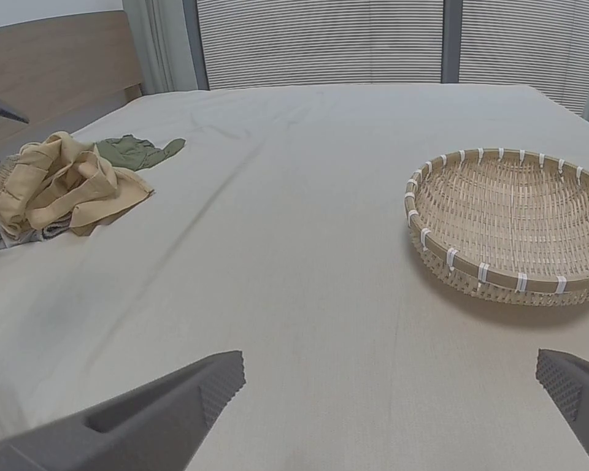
From the viewpoint of this photo, the spot at <403, 227> is 410 millimetres away.
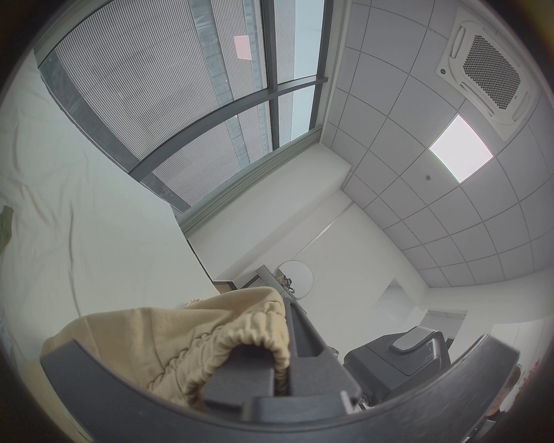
From the viewpoint of this photo, the spot at <240, 255> is 1950 millimetres away.
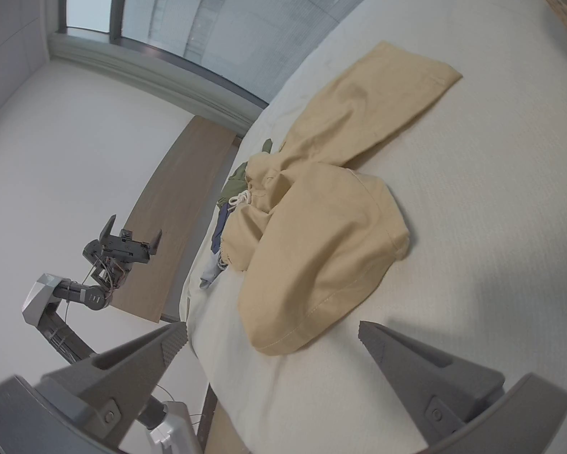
From the viewpoint of this photo, the spot at <212, 262> is 555 millimetres away.
